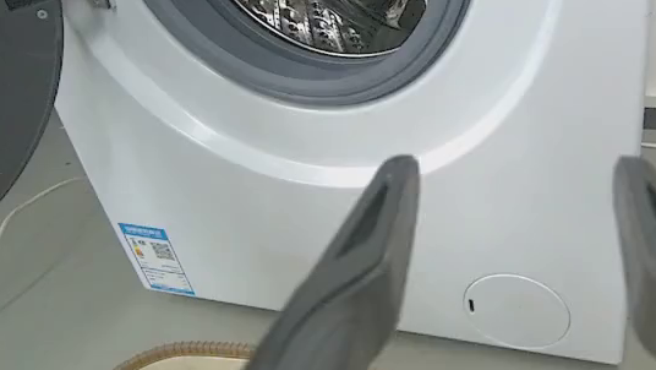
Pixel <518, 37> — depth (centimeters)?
about 44.7 cm

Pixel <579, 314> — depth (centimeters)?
about 56.8 cm

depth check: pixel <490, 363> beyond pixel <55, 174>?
no

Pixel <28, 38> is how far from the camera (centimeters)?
about 58.8 cm

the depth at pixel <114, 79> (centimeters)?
about 65.6 cm

